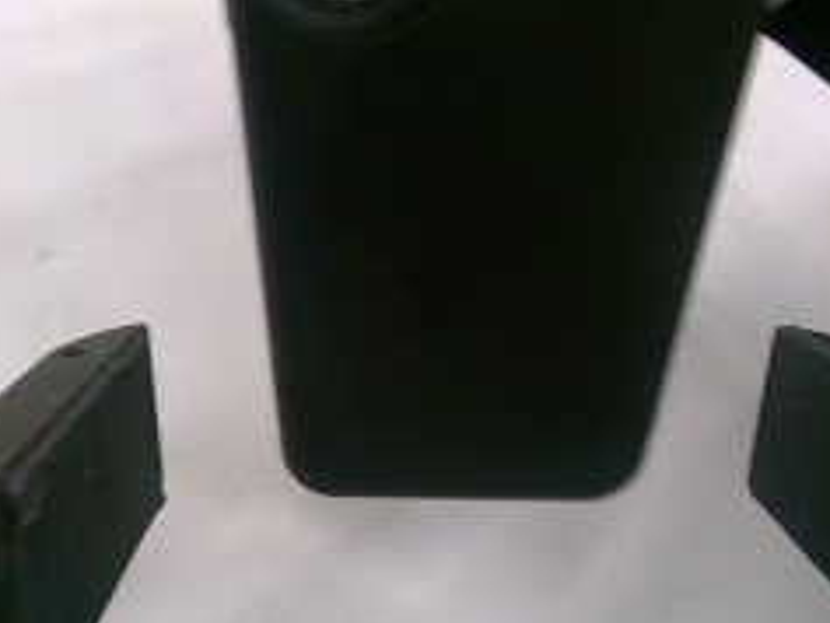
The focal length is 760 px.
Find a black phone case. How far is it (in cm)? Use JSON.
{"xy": [488, 103], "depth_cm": 11.3}
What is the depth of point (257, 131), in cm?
11.7
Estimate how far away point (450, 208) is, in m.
0.124
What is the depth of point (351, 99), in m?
0.113
